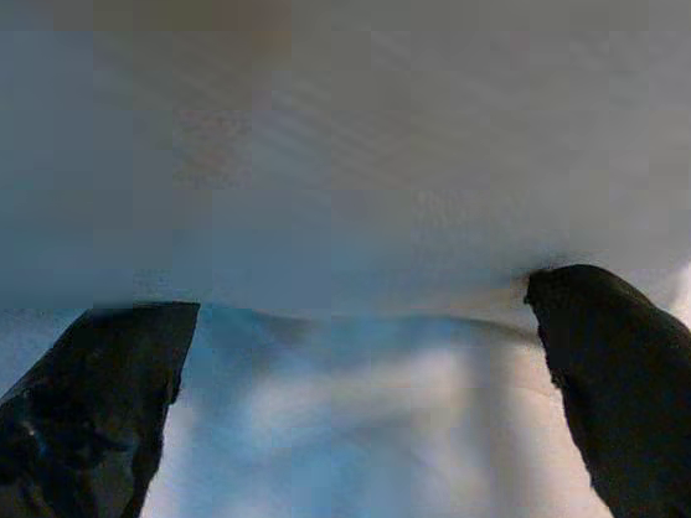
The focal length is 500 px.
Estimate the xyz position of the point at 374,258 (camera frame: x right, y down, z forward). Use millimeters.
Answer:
(4, 0, 73)

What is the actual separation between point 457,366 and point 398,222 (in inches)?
2.85

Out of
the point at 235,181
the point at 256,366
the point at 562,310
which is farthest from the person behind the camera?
the point at 256,366

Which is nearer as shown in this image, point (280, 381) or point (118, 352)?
point (118, 352)

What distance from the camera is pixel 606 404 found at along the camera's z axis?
0.076 meters

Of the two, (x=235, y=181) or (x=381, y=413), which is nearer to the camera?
(x=235, y=181)

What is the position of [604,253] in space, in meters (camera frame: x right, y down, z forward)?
(0.048, -0.001, 0.094)

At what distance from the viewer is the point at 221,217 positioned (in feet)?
0.213

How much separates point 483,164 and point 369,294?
0.094 feet

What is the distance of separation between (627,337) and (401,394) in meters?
0.064

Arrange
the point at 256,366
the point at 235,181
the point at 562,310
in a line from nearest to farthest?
1. the point at 235,181
2. the point at 562,310
3. the point at 256,366

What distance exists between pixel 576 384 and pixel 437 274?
0.029 meters

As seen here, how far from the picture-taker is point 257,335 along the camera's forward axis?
0.381 ft

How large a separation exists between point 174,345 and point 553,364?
0.064m

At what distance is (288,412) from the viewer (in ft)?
0.413

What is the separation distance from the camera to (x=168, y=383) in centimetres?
7.6

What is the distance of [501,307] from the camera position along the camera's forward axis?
9.9 centimetres

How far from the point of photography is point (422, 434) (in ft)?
0.435

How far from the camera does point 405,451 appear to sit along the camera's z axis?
5.19 inches

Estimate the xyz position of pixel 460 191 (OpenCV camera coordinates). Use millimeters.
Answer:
(16, -9, 70)

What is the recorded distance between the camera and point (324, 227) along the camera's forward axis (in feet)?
0.216

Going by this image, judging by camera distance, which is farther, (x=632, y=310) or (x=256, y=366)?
(x=256, y=366)
